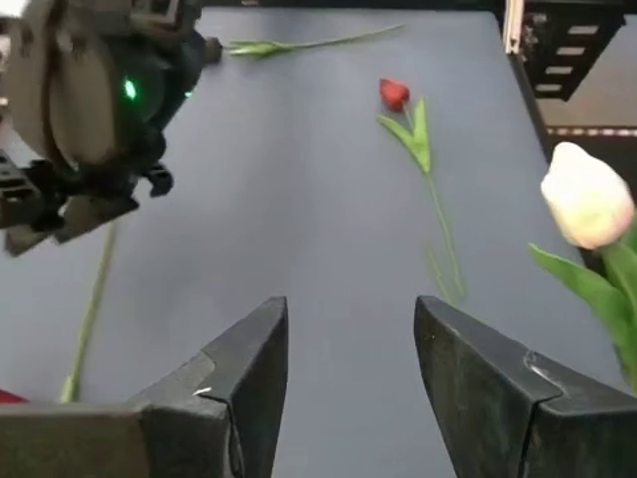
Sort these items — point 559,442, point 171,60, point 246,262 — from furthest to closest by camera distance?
1. point 246,262
2. point 171,60
3. point 559,442

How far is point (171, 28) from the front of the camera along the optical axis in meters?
0.233

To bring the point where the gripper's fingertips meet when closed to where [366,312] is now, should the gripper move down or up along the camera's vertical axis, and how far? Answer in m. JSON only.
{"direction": "down", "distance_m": 0.057}

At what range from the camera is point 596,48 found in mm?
792

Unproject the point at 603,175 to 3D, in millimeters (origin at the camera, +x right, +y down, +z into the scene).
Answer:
(122, -27, 185)

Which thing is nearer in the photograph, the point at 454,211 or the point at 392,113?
the point at 454,211

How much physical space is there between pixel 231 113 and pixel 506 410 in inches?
22.91

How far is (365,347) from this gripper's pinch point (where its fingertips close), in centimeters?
33.6

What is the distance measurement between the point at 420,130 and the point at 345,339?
28.9 centimetres

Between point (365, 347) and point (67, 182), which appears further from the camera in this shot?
point (365, 347)

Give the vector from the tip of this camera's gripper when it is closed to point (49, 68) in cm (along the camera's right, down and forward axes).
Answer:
(-14.4, -10.6, 10.4)

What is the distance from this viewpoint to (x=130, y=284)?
456 millimetres

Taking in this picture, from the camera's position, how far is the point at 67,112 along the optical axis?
226mm

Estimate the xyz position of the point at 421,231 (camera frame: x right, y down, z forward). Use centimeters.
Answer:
(11.9, -0.8, 50.4)

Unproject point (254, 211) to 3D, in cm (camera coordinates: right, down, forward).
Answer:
(-7.7, -3.2, 50.9)

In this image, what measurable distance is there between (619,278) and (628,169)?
1.849m

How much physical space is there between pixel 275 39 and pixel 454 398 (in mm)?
694

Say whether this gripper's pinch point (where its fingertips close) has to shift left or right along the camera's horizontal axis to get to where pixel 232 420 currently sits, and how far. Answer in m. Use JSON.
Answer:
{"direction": "left", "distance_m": 0.020}

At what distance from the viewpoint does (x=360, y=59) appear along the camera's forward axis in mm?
660

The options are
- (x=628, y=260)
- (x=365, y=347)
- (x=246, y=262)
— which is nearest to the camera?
(x=628, y=260)

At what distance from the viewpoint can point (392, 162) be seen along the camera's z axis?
1.826 feet

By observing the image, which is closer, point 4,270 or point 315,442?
point 315,442

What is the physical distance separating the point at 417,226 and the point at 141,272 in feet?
1.037

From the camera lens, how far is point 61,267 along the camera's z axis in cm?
46.3

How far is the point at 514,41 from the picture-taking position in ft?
2.250

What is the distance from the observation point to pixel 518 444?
62 mm

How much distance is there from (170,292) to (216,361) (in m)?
0.410
